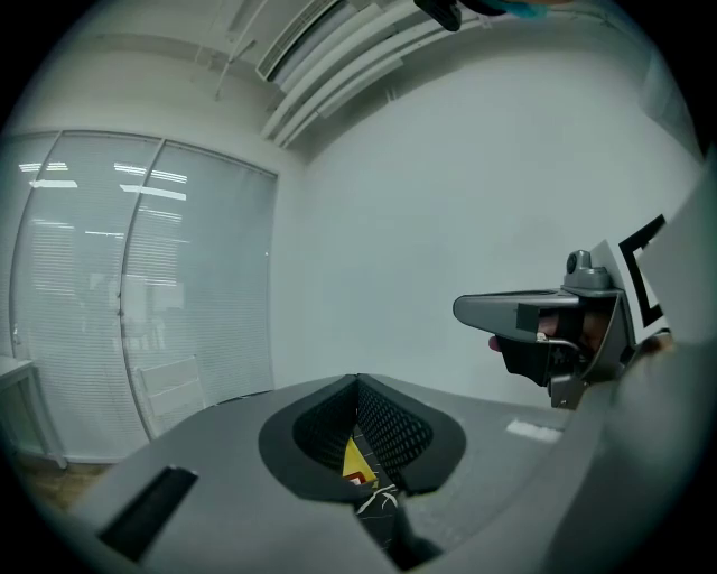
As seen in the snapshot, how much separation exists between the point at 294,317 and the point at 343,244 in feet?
2.701

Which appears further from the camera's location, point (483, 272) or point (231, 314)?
point (231, 314)

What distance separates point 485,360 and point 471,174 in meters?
0.799

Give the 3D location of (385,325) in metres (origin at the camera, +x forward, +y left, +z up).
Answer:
(0.861, -0.144, -0.199)

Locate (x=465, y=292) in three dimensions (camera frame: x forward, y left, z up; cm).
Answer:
(62.1, -43.6, -1.8)

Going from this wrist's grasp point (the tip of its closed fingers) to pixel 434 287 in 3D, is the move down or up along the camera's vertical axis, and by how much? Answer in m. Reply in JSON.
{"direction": "up", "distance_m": 0.053}

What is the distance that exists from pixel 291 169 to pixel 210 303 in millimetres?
1436

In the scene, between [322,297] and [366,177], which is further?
[322,297]

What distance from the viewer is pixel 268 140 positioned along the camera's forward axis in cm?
122.6

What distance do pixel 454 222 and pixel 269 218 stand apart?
1418 mm

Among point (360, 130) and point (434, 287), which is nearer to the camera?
point (434, 287)

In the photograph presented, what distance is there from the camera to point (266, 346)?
1296mm

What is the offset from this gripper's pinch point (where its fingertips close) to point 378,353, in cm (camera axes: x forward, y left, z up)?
(77.2, -10.0, -30.8)

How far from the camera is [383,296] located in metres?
0.882

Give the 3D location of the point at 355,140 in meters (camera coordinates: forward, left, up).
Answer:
(1.089, 0.021, 1.162)

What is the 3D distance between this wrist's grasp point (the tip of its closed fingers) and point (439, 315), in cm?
67.8

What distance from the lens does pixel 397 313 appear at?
82.4 cm

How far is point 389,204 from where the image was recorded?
0.879m

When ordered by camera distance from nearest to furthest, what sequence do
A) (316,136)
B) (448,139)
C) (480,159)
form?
1. (480,159)
2. (448,139)
3. (316,136)

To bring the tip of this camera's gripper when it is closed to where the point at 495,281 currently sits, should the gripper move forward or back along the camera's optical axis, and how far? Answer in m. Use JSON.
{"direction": "forward", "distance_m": 0.434}

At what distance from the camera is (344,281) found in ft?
3.531

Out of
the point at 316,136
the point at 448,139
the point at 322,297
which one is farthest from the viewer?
the point at 316,136

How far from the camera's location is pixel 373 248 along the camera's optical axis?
93.9cm

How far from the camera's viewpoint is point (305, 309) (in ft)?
4.468

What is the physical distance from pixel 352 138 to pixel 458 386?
178.5 cm

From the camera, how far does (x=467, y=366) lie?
588mm

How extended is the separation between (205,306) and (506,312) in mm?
1473
